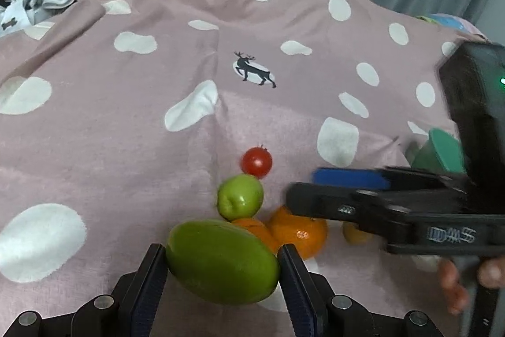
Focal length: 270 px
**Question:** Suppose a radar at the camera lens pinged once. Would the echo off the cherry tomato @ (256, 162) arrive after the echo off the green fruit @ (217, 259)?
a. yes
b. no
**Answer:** a. yes

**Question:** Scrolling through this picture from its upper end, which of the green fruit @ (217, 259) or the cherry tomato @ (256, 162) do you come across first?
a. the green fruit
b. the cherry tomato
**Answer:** b. the cherry tomato

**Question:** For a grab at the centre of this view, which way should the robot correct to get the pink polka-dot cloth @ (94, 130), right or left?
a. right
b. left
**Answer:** b. left

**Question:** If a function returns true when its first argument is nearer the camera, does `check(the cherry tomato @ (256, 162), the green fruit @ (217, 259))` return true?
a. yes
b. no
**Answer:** b. no

